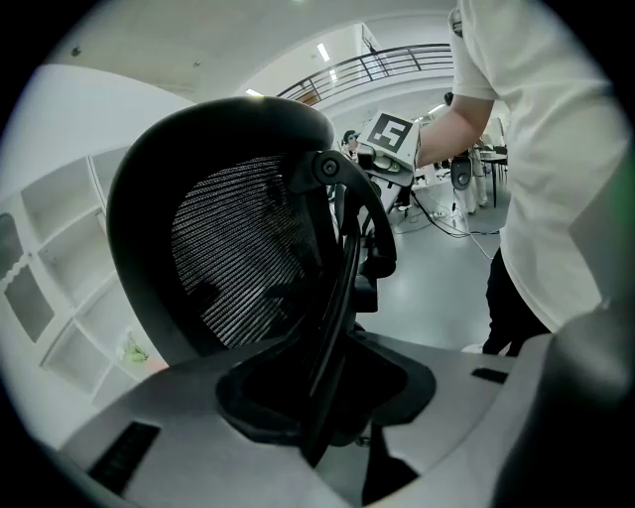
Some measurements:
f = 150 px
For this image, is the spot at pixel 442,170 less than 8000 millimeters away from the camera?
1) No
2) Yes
2)
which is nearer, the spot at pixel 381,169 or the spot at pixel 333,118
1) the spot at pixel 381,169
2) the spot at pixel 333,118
1)
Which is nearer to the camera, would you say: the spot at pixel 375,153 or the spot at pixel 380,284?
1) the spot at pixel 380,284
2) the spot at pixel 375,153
2)
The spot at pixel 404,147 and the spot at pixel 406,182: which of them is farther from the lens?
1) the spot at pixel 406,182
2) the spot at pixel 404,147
1)
